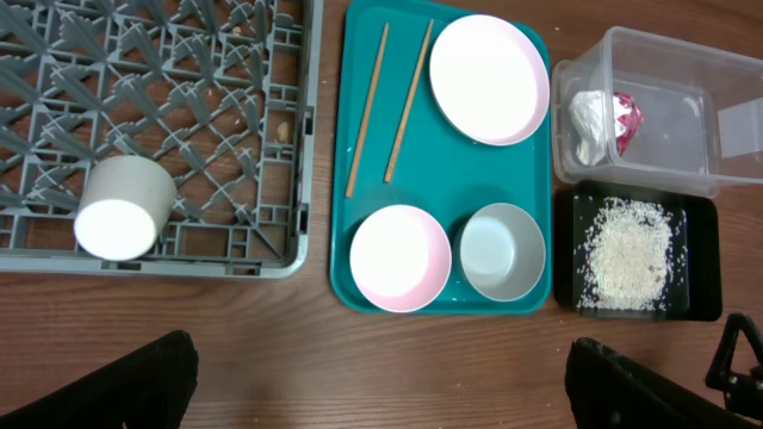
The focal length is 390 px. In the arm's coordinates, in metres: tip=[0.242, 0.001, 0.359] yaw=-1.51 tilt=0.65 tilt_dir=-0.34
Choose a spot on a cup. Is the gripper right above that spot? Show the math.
Cup: pixel (131, 191)
Going straight down, the gripper lands at: (289, 284)
Error right in the image ≈ -0.138 m
Error up in the image ≈ 0.082 m
Image right, in the arm's axes = (cos(yaw), sin(yaw)) = (cos(-1.51), sin(-1.51)) = (0.061, -0.998)
Image up, in the arm's axes = (-sin(yaw), cos(yaw)) = (0.998, 0.061)
Move = error right * image right + error up * image up = -0.138 * (0.061, -0.998) + 0.082 * (0.998, 0.061) = (0.073, 0.143) m
New position = tip + move = (0.242, 0.001) + (0.073, 0.143) = (0.315, 0.144) m
Length of the move = sqrt(0.073^2 + 0.143^2) = 0.161 m
Lined up (within 0.02 m)? 0.161 >= 0.02, so no
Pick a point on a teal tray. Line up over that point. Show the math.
Teal tray: pixel (459, 174)
Going straight down, the gripper lands at: (289, 284)
Error right in the image ≈ 0.215 m
Error up in the image ≈ 0.146 m
Image right, in the arm's axes = (cos(yaw), sin(yaw)) = (cos(-1.51), sin(-1.51)) = (0.061, -0.998)
Image up, in the arm's axes = (-sin(yaw), cos(yaw)) = (0.998, 0.061)
Move = error right * image right + error up * image up = 0.215 * (0.061, -0.998) + 0.146 * (0.998, 0.061) = (0.159, -0.206) m
New position = tip + move = (0.242, 0.001) + (0.159, -0.206) = (0.401, -0.205) m
Length of the move = sqrt(0.159^2 + (-0.206)^2) = 0.260 m
Lined up to begin with (within 0.02 m)? 0.260 >= 0.02, so no
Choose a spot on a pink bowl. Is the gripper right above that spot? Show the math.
Pink bowl: pixel (401, 244)
Going straight down, the gripper lands at: (289, 284)
Error right in the image ≈ 0.126 m
Error up in the image ≈ 0.048 m
Image right, in the arm's axes = (cos(yaw), sin(yaw)) = (cos(-1.51), sin(-1.51)) = (0.061, -0.998)
Image up, in the arm's axes = (-sin(yaw), cos(yaw)) = (0.998, 0.061)
Move = error right * image right + error up * image up = 0.126 * (0.061, -0.998) + 0.048 * (0.998, 0.061) = (0.056, -0.123) m
New position = tip + move = (0.242, 0.001) + (0.056, -0.123) = (0.298, -0.122) m
Length of the move = sqrt(0.056^2 + (-0.123)^2) = 0.135 m
Lined up (within 0.02 m)? 0.135 >= 0.02, so no
